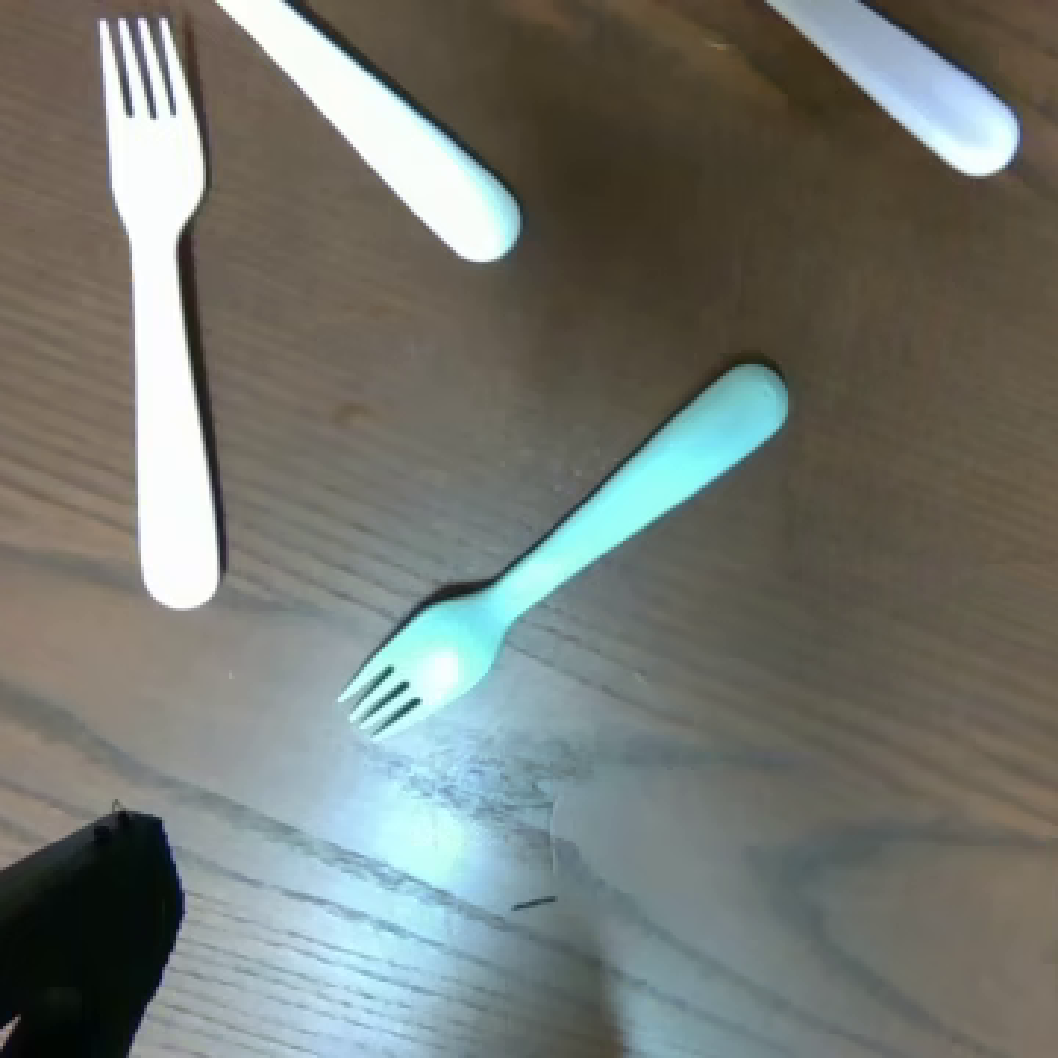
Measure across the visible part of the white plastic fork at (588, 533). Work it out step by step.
Actual span ≈ 16.1 cm
Opposite edges: (352, 723), (779, 381)
Span in the image = √((779 − 352)² + (723 − 381)²) = 547 px
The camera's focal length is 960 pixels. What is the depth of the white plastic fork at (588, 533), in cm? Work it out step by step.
Distance from the camera = focal length × actual span ÷ span in the image = 960 × 16.1 ÷ 547 = 28.3 cm
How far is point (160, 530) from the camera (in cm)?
27.7
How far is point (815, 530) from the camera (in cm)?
28.4
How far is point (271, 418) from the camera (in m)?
0.277
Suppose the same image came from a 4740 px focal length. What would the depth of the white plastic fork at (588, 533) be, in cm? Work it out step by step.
Distance from the camera = focal length × actual span ÷ span in the image = 4740 × 16.1 ÷ 547 = 139.5 cm
